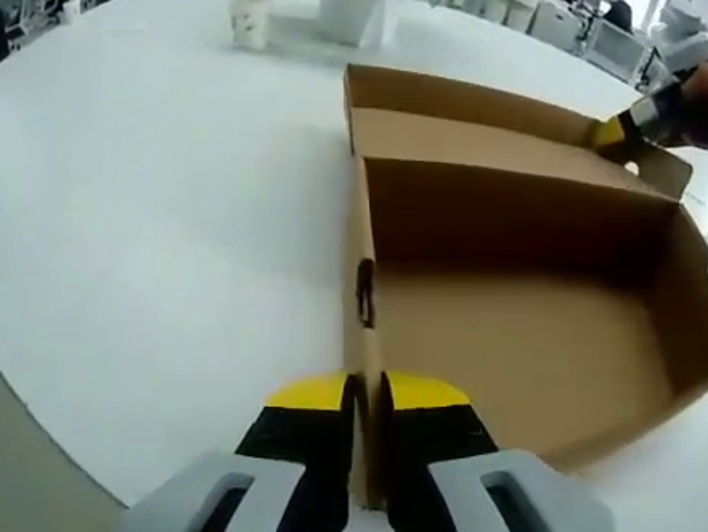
the desk at (119, 192) observed depth: 245 mm
distance the spot at (196, 306) to the desk at (119, 192): 146 mm
the spot at (233, 95) or the spot at (162, 311) in front: The spot at (162, 311)
camera-to-spot at (427, 177) distance: 172 mm
